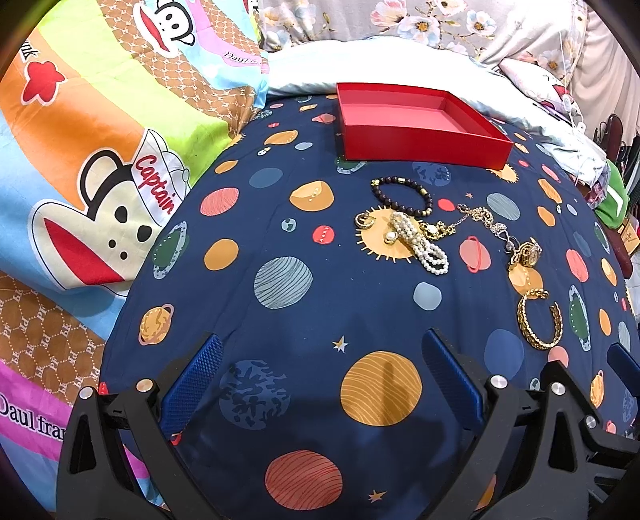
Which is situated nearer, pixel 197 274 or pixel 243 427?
pixel 243 427

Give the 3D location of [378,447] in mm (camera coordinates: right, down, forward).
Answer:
(36, 117, 119)

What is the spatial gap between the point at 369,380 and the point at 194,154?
13.34 inches

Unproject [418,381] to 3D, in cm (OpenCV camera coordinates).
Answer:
(6.6, 8.2, 14.2)

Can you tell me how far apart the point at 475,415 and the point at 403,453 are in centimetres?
9.4

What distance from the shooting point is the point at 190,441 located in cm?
12.0

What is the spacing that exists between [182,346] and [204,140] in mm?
290

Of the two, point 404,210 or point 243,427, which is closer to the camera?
point 243,427

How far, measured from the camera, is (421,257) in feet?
0.65

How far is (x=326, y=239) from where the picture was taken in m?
0.22

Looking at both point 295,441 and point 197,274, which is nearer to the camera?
point 295,441

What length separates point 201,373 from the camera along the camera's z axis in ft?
0.29

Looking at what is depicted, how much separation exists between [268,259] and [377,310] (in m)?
0.10

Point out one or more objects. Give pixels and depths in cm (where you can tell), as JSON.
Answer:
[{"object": "cartoon-monkey quilt", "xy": [99, 160]}, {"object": "small gold ring", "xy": [365, 221]}, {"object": "dark bead bracelet", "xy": [401, 195]}, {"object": "empty red box", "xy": [420, 119], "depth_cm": 37.3}, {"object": "pearl strand", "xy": [420, 244]}, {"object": "gold cuff bangle", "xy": [538, 320]}]

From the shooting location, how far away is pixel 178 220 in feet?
0.82

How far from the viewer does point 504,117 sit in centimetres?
40.6

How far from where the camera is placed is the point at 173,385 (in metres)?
0.07

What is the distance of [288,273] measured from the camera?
19.9cm
